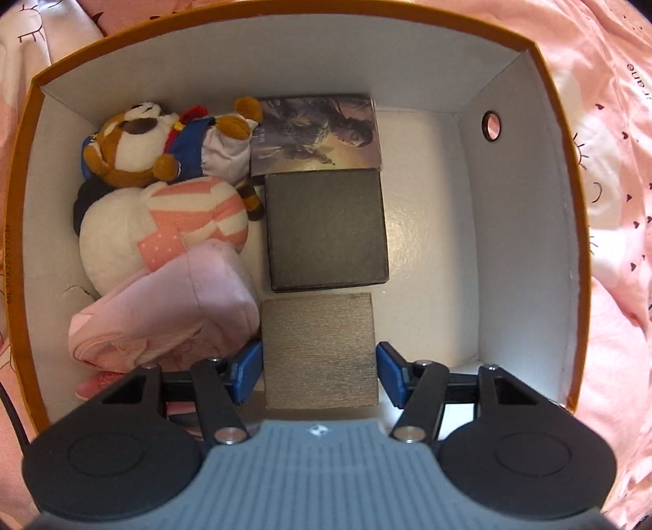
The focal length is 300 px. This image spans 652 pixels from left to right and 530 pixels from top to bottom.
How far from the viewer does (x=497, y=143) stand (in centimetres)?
16.9

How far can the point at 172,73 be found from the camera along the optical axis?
133 millimetres

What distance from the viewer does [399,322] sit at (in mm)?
215

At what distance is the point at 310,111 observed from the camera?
7.22 inches

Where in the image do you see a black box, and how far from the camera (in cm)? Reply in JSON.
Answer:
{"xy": [326, 228], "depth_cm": 17.9}

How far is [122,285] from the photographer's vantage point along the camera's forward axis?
0.437ft

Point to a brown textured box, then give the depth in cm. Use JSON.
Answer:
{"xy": [318, 350], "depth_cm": 13.3}

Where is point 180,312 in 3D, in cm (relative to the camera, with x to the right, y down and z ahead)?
(-6.0, 1.6, 12.1)

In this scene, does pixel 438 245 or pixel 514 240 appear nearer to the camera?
pixel 514 240

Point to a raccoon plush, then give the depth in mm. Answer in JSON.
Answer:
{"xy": [162, 147], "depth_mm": 154}

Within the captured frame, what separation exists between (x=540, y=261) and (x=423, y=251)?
0.089 meters

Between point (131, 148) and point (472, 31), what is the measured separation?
201 mm

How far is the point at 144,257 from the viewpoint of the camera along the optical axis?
0.127 meters

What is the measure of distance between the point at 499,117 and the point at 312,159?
13.0 centimetres

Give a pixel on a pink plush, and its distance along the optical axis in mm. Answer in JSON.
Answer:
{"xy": [162, 321], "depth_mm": 120}

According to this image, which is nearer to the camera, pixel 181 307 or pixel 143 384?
pixel 143 384

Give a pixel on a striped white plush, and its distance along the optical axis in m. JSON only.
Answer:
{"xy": [162, 228], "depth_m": 0.134}

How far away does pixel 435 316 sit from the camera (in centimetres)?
21.7

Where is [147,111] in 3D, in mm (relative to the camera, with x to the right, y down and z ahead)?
(-109, -102, 150)

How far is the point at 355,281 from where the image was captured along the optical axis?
18.2 centimetres

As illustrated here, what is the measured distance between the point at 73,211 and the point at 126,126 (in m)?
0.062

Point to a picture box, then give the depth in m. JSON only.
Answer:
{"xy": [318, 135], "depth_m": 0.185}

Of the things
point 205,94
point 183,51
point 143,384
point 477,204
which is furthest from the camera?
point 477,204
